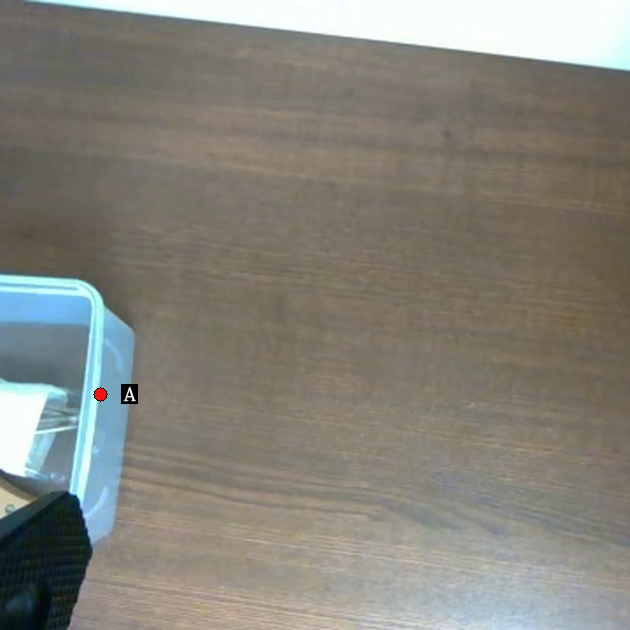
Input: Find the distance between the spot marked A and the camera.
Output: 37.3 centimetres.
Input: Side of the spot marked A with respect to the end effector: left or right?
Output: Left, that's it.
